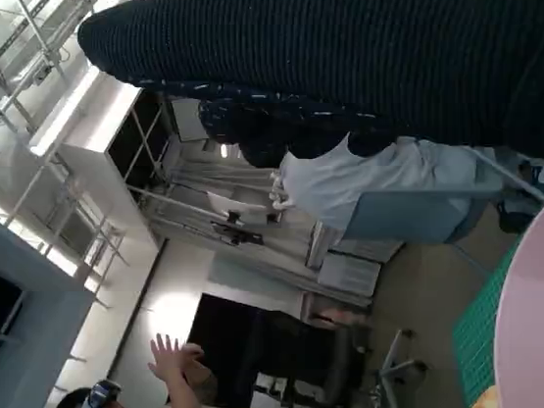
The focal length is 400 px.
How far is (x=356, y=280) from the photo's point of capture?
4155mm

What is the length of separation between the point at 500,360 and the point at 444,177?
1047 millimetres

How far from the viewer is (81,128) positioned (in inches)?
120.99

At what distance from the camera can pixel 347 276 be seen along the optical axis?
4.174m

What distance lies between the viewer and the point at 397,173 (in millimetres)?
1235

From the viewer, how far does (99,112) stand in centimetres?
316.1

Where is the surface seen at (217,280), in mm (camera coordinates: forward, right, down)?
(4628, -645, 900)

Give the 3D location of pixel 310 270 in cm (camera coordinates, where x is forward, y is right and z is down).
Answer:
(447.8, 42.9, 74.5)

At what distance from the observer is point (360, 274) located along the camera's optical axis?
13.650 ft

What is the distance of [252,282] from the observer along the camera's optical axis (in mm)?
4636

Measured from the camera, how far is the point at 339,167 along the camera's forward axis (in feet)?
4.091

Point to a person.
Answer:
[182,399]
